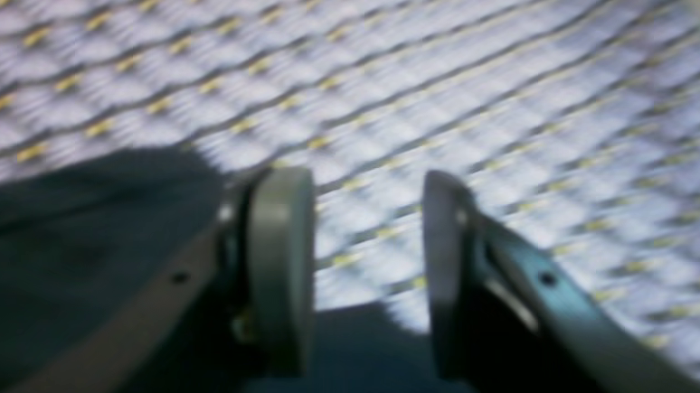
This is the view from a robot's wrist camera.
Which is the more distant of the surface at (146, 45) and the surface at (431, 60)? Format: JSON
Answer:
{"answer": "surface at (431, 60)"}
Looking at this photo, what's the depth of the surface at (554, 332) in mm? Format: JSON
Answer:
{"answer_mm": 67}
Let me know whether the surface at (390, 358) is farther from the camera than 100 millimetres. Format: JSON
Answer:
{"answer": true}
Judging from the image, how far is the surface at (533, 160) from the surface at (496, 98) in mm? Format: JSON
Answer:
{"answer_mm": 42}
